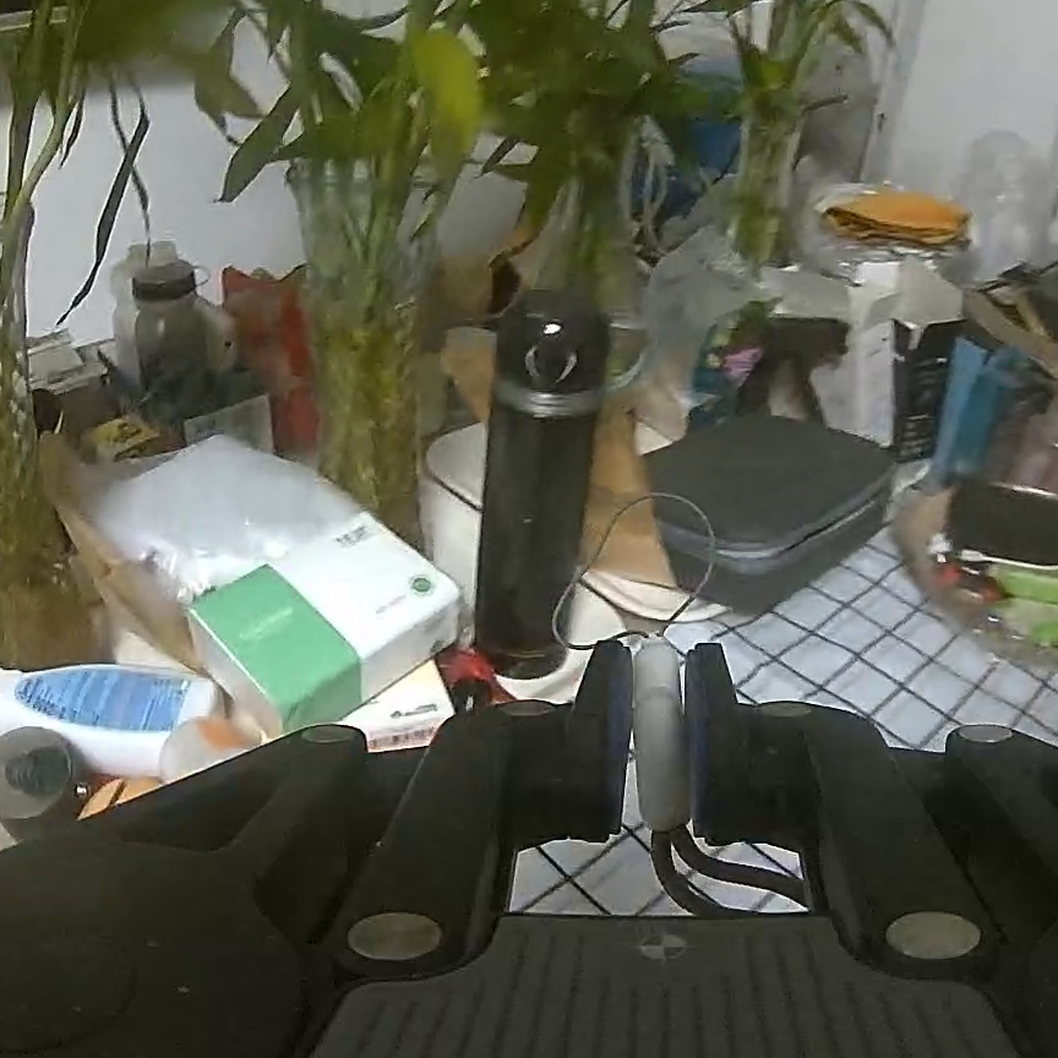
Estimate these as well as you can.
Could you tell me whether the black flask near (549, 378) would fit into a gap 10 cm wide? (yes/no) yes
